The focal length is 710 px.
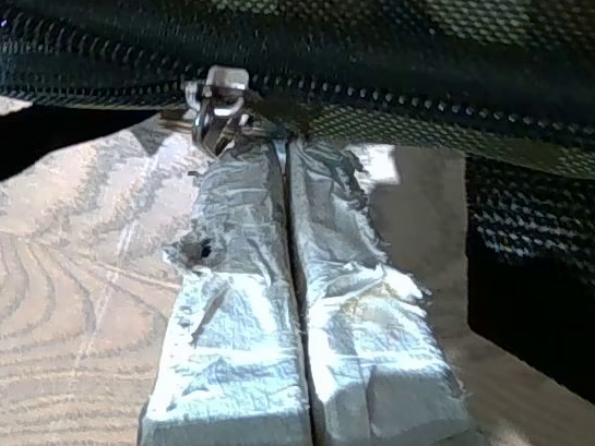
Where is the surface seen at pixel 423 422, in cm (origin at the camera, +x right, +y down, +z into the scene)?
(1.3, 2.1, 7.8)

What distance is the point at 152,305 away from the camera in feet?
0.992

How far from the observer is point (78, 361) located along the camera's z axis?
0.319 meters

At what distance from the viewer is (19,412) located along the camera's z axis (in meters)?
0.335

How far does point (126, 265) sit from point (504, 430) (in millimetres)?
164

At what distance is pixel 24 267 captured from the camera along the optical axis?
0.318 m

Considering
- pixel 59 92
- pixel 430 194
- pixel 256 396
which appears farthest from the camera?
pixel 430 194

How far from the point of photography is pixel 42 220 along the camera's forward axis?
310mm

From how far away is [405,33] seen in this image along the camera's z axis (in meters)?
0.089

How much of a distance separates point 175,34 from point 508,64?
4.4 centimetres

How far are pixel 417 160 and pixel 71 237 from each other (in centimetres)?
15.4

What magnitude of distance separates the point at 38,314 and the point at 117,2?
0.253m

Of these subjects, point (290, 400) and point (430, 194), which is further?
point (430, 194)

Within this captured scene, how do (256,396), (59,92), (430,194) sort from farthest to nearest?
(430,194) → (59,92) → (256,396)

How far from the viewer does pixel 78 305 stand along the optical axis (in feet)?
1.028

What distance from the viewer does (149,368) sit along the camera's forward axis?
0.309 metres

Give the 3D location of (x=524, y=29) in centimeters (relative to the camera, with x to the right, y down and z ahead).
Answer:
(2.7, -2.3, 8.7)

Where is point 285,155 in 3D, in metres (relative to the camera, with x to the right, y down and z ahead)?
(-0.002, -0.011, 0.111)

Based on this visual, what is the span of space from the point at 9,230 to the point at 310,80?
0.260 meters

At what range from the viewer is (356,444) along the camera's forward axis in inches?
2.97

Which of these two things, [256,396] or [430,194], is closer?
[256,396]

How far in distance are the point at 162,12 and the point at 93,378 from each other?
0.837 ft
